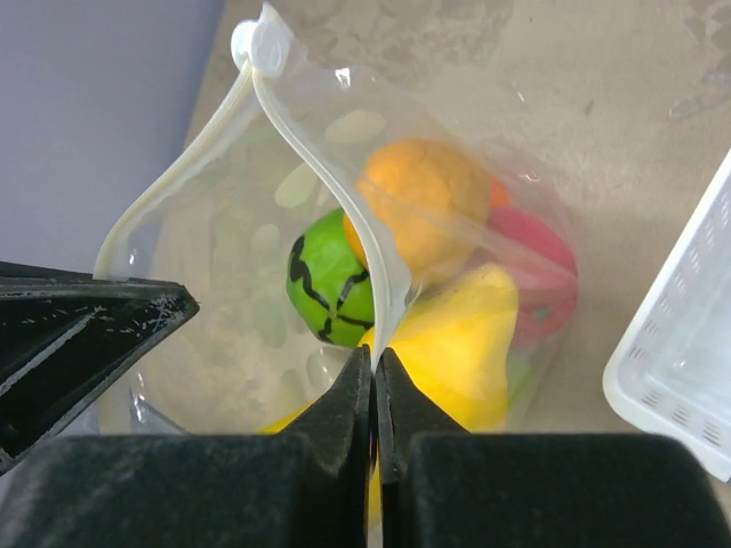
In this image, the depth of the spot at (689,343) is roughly 29.0 cm.
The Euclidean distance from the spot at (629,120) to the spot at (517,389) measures 19.9 cm.
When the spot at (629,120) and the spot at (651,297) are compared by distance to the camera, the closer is the spot at (651,297).
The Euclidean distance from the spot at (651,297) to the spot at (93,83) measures 59.2 cm.
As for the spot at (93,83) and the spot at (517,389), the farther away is the spot at (93,83).
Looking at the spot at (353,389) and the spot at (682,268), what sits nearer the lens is the spot at (353,389).
